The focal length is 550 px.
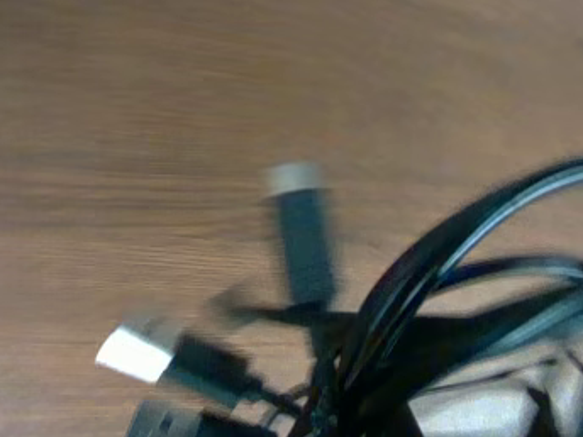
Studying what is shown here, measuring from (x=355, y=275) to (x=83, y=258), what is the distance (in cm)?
15.6

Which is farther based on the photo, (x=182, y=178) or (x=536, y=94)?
(x=536, y=94)

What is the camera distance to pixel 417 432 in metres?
0.073

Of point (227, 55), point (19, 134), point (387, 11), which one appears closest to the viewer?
point (19, 134)

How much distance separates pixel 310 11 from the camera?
0.350 meters

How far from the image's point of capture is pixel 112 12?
327 millimetres

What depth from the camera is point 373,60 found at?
35.7cm

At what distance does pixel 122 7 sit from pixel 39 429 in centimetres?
23.6

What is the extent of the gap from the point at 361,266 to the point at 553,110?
18.7cm

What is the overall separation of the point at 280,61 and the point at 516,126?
0.566 feet

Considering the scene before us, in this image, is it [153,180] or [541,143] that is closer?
[153,180]

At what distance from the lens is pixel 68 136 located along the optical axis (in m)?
0.320

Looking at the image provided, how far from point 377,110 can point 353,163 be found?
39 mm

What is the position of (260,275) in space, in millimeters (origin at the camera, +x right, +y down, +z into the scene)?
(-17, 34, 337)

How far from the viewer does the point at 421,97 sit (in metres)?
0.363

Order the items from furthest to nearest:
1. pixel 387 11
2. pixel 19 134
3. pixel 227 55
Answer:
pixel 387 11 > pixel 227 55 > pixel 19 134

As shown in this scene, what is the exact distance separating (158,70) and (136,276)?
11.9 centimetres

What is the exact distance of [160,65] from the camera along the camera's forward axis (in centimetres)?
33.1

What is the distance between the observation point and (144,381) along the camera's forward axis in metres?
0.322

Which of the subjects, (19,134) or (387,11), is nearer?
(19,134)

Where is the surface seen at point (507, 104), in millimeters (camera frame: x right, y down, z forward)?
(155, -82, 376)

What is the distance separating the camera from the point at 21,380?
0.311 m

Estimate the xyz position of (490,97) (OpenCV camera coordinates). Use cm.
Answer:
(14.1, -8.6, 37.3)
